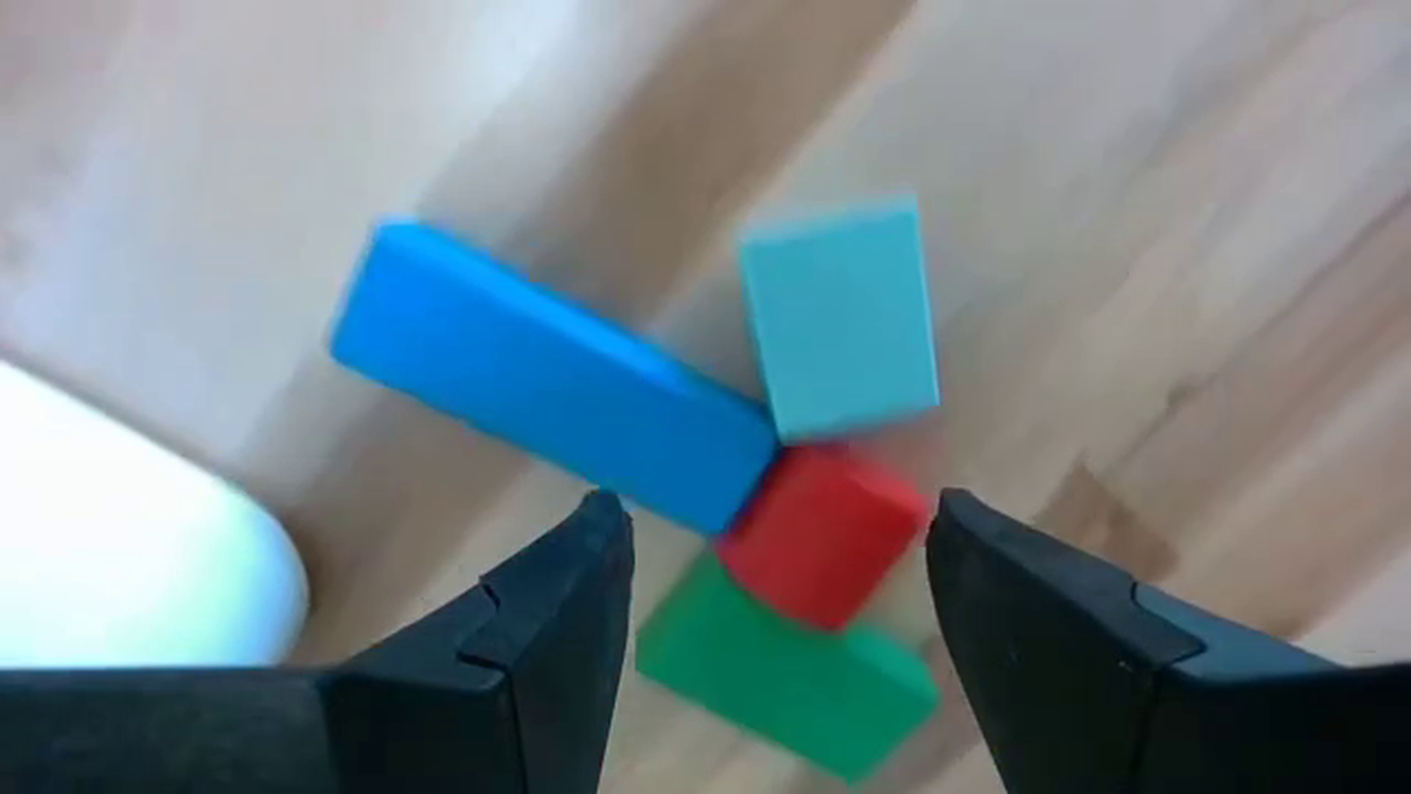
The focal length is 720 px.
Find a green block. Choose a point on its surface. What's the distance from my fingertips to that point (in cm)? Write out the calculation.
Where the fingertips would meet: at (778, 528), depth: about 11.0 cm
Green block: at (830, 693), depth: about 14.9 cm
Ahead = object depth - fingertip depth = 14.9 - 11.0 = 3.9 cm
Right of the fingertips: about 1.5 cm
Down from the fingertips: about 4.2 cm
Total distance = sqrt(ahead^2 + right^2 + down^2) = sqrt(3.9^2 + 1.5^2 + 4.2^2) = 5.9 cm
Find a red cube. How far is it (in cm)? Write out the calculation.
Position in the image: (830, 521)
Edge pixels: (760, 487), (880, 576)
Apparent span = sqrt((880 - 760)^2 + (576 - 487)^2) = 149 px
True span: about 2.9 cm
Depth = focal length * true span / apparent span = 720 * 2.9 / 149 = 14.0 cm
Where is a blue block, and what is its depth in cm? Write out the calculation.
Position in the image: (453, 331)
Edge pixels: (358, 282), (760, 473)
Apparent span = sqrt((760 - 358)^2 + (473 - 282)^2) = 445 px
True span: about 7.4 cm
Depth = focal length * true span / apparent span = 720 * 7.4 / 445 = 12.0 cm
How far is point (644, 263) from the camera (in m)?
0.130
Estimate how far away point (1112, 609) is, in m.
0.067
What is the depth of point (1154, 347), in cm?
14.5
